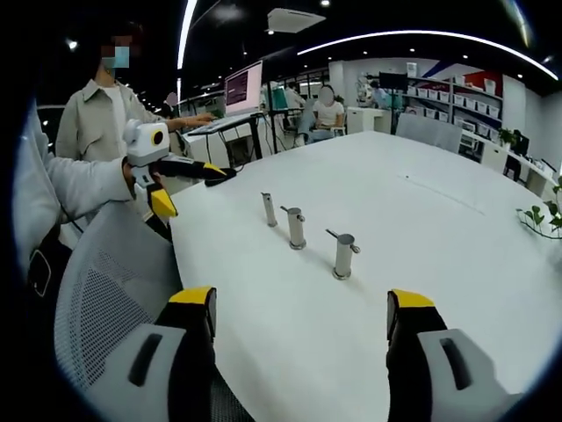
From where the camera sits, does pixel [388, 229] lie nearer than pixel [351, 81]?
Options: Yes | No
Yes
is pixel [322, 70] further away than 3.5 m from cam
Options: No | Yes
Yes
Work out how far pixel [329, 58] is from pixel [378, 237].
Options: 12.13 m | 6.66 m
6.66 m
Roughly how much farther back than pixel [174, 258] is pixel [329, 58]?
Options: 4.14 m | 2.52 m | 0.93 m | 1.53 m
4.14 m
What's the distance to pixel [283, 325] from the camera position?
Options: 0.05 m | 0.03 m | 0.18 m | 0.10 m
0.18 m
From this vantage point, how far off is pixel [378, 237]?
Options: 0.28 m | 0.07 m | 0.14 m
0.28 m
